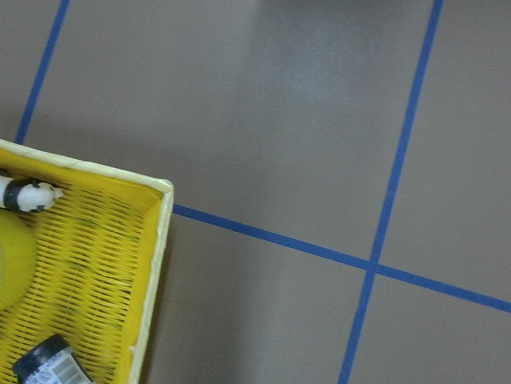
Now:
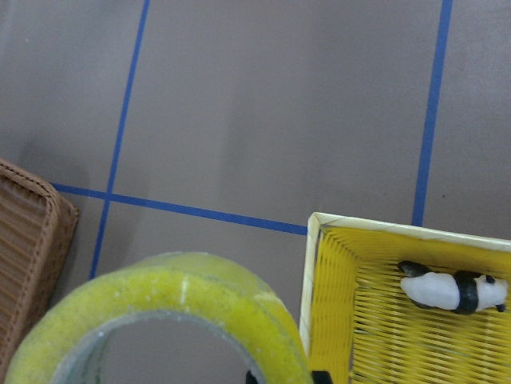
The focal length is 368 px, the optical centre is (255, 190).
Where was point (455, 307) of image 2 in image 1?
[1, 205]
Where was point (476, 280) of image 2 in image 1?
[27, 184]
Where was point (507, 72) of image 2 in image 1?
[119, 16]
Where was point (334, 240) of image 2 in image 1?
out of view
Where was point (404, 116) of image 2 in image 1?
[31, 38]
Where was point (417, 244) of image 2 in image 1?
out of view
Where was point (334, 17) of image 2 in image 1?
out of view
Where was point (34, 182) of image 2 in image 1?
out of view
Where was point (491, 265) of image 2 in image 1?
[47, 173]
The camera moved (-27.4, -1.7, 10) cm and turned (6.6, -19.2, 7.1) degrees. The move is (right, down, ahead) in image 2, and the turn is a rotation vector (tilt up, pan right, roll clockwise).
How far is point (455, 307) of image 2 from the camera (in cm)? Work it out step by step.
Same point in image 1: (1, 205)
Lens distortion: small
With the camera's turn undone = (1, 205) rotated by (-6.6, 19.2, -7.1) degrees = (157, 263)
Parallax in x = 157 − 455 = -298 px
Pixels from centre = 157 − 255 = -98 px
Depth = (focal length × move right − pixels from centre × move ahead) ÷ parallax = (368 × (-27.4) − (-98) × 10) ÷ (-298) = (-10083.2 − (-980)) ÷ (-298) = -9103.2 ÷ (-298) = 30.5 cm
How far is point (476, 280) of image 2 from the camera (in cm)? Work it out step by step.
Same point in image 1: (27, 184)
Lens distortion: small
With the camera's turn undone = (27, 184) rotated by (-6.6, 19.2, -7.1) degrees = (175, 243)
Parallax in x = 175 − 476 = -301 px
Pixels from centre = 175 − 255 = -80 px
Depth = (focal length × move right − pixels from centre × move ahead) ÷ parallax = (368 × (-27.4) − (-80) × 10) ÷ (-301) = (-10083.2 − (-800)) ÷ (-301) = -9283.2 ÷ (-301) = 30.8 cm
